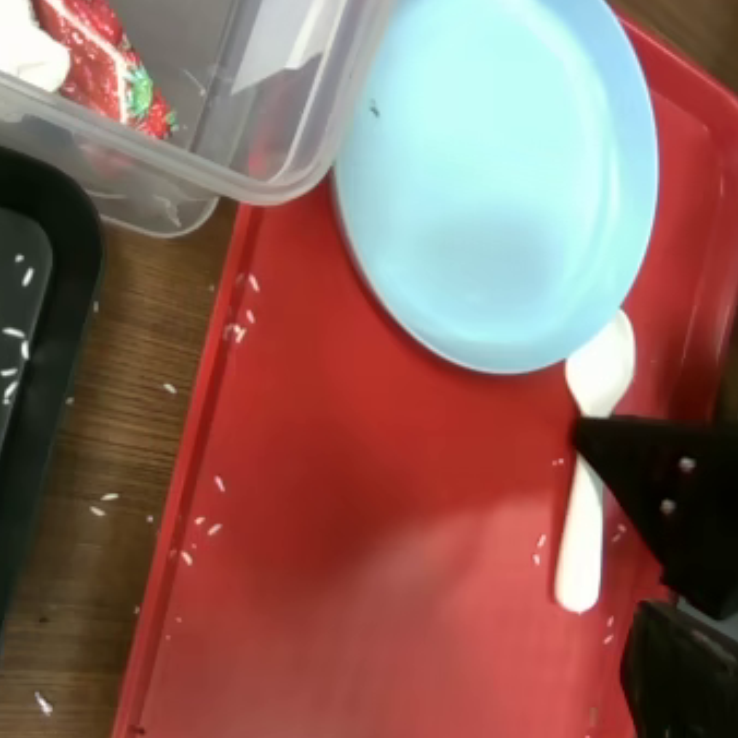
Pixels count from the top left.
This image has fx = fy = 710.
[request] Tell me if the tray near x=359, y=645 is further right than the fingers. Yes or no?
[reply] Yes
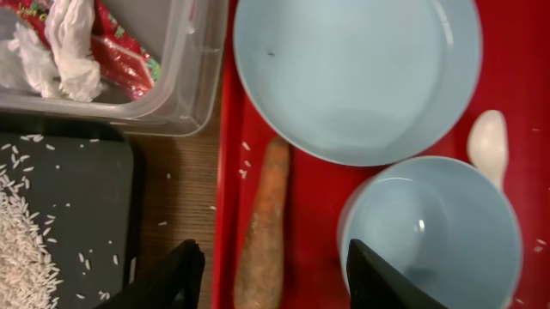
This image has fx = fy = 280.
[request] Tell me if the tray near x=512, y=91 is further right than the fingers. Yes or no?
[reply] Yes
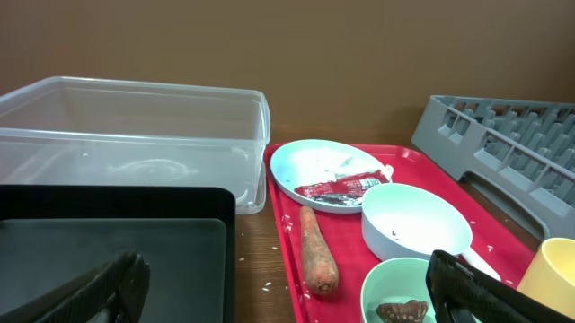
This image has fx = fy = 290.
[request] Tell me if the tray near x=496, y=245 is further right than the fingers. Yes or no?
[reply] Yes
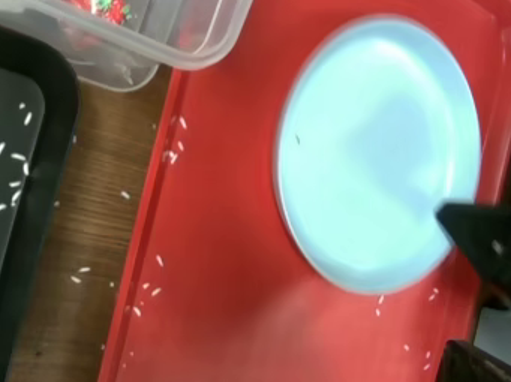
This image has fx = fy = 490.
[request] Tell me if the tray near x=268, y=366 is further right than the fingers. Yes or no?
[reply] Yes
